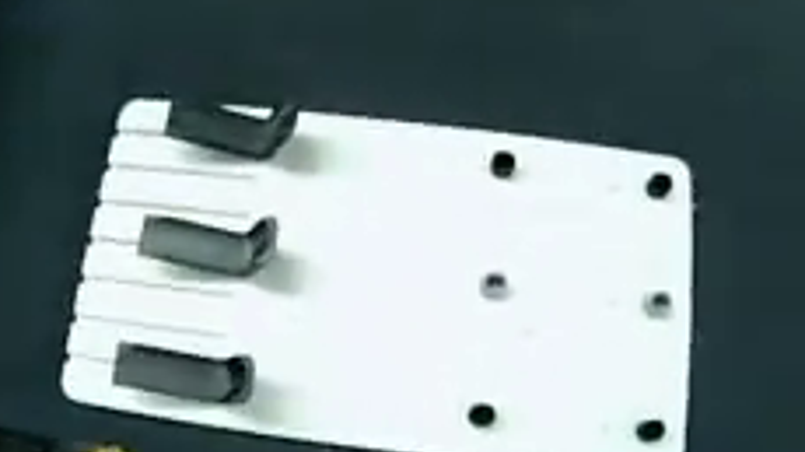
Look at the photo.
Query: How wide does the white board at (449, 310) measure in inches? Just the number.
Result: 6.2
